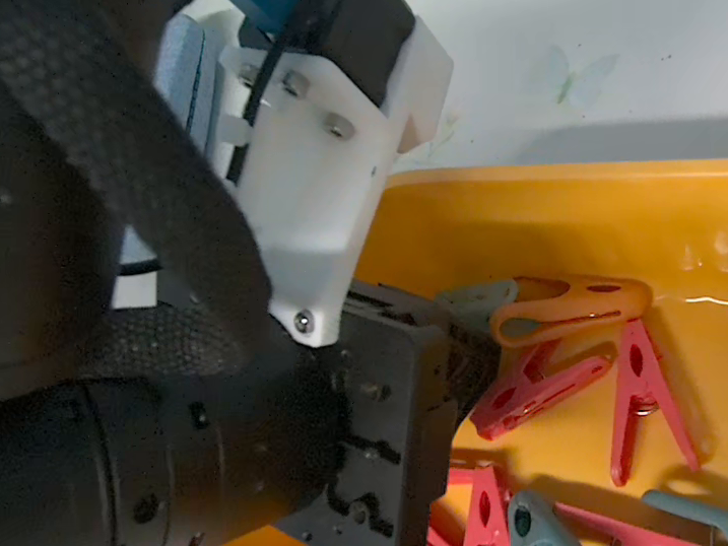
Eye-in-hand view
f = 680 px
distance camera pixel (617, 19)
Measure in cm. I'd say 32.5 cm.
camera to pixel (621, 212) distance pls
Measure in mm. Pixel (621, 212) sits about 217 mm away.
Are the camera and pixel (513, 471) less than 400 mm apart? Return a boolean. True
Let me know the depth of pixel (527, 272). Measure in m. Estimated at 0.270 m.
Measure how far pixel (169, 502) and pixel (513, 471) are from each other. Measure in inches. Around 5.8 in.
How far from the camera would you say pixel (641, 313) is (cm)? Around 24.5 cm.
